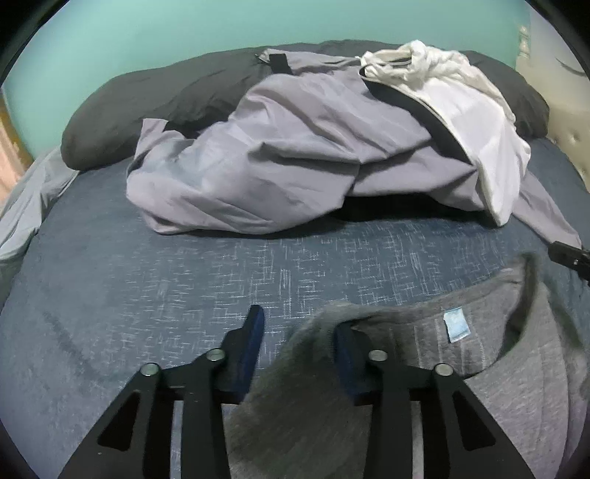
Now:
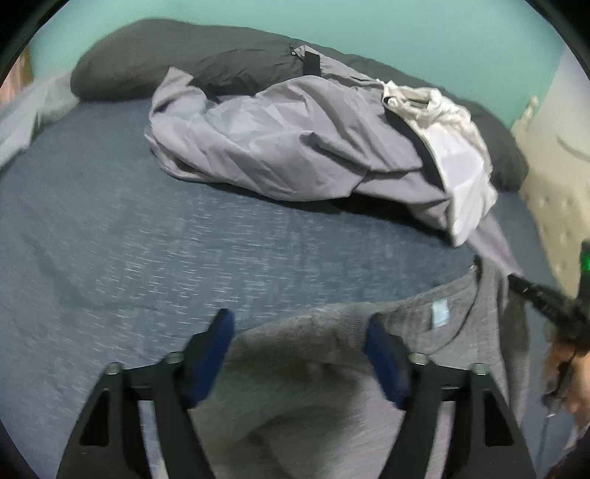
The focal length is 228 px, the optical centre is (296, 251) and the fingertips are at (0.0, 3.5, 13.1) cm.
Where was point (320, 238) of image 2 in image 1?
[317, 269]
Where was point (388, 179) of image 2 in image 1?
[391, 168]
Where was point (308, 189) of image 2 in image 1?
[282, 214]
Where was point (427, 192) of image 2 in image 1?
[447, 169]
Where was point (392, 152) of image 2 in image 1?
[384, 131]
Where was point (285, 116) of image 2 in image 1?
[249, 132]
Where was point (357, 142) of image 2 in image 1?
[333, 133]
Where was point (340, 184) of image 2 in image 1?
[325, 194]
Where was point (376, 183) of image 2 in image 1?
[376, 178]
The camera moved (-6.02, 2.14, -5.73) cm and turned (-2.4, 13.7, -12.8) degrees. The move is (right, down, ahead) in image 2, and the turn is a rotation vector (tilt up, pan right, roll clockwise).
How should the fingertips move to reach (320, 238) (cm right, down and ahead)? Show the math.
Same point in image 1: (317, 269)
Lens distortion: small
Corrected for the turn = (317, 269) rotated by (2.4, -13.7, 12.8) degrees = (259, 258)
Shift in x = 259 - 320 = -61 px
Pixels from centre = 259 - 296 = -37 px
Depth = (focal length * move right - pixels from centre * move ahead) / shift = (228 * (-6.02) - (-37) * (-5.73)) / (-61) = (-1372.56 - 212.01) / (-61) = -1584.57 / (-61) = 26.0 cm
Right of the camera = (x - centre x) * depth / focal length = (320 - 296) * 26.0 / 228 = 2.7 cm
Down from the camera = (y - centre y) * depth / focal length = (238 - 251) * 26.0 / 228 = -1.5 cm
Offset = (right, down, depth) - fingertips = (2.7, -1.5, 26.0) - (0.0, 3.5, 13.1) = (2.7, -5.0, 12.9) cm
Would closing now pinch that exact spot? no
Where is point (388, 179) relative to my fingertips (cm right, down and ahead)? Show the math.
Same point in image 1: (391, 168)
Lens distortion: significant, but it mostly cancels in the depth
Corrected for the turn = (391, 168) rotated by (2.4, -13.7, 12.8) degrees = (349, 180)
Shift in x = 349 - 388 = -39 px
Pixels from centre = 349 - 296 = 53 px
Depth = (focal length * move right - pixels from centre * move ahead) / shift = (228 * (-6.02) - 53 * (-5.73)) / (-39) = (-1372.56 - (-303.69)) / (-39) = -1068.87 / (-39) = 27.4 cm
Right of the camera: about 12.3 cm
Down from the camera: about -9.6 cm
Offset = (right, down, depth) - fingertips = (12.3, -9.6, 27.4) - (0.0, 3.5, 13.1) = (12.3, -13.1, 14.3) cm
Would closing now pinch that exact spot? no
